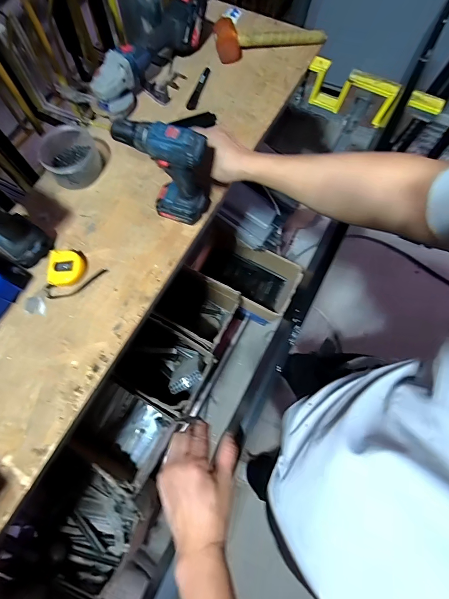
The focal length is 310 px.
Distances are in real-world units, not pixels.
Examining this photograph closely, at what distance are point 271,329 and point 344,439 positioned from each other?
112.7cm

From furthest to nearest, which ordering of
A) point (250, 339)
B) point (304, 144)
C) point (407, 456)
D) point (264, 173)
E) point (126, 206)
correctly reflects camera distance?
point (304, 144), point (250, 339), point (126, 206), point (264, 173), point (407, 456)

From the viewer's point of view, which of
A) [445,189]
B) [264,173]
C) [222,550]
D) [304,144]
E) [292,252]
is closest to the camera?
[445,189]

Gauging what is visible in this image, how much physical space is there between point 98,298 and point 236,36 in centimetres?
73.6

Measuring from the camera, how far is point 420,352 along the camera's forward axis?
1552 millimetres

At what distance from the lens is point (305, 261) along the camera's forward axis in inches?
63.10

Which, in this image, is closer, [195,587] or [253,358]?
[195,587]

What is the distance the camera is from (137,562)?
125.5 centimetres

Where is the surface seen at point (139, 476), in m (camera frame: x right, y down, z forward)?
(-0.235, 0.461, 0.903)

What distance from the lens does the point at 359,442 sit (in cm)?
32.5

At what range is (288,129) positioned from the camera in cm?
168.2

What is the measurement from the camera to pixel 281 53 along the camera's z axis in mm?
744

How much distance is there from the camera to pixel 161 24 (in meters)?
0.668

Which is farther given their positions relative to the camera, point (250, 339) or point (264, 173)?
point (250, 339)

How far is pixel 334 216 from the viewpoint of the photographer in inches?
18.32

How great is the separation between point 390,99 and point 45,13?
1780mm

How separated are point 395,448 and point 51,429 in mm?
481

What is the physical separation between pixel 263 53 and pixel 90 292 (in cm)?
74.2

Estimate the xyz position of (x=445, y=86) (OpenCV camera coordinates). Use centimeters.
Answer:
(90.0, -88.5, 127.4)

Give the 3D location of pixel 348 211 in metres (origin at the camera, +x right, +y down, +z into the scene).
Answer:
(0.171, -0.128, 0.445)

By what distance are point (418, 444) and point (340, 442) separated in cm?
6.3

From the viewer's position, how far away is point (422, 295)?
5.047 feet

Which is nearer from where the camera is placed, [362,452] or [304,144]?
[362,452]
